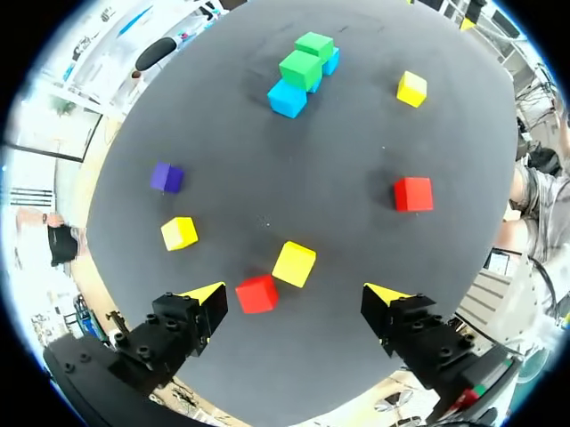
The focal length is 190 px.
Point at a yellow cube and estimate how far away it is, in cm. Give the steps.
Location: (294, 263)
Edge pixels: (278, 257), (310, 271)
Size in pixels = √((310 − 278)² + (271 − 257)²) = 35 px
True size ≈ 3.0 cm
Depth = focal length × true size ÷ size in pixels = 190 × 3.0 ÷ 35 = 16.3 cm
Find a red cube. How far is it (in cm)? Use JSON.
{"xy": [256, 293], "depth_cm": 16.4}
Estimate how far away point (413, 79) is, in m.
0.141
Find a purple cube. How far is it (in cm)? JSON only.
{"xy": [166, 177], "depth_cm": 18.3}
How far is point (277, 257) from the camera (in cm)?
19.2
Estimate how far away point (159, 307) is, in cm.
6.1
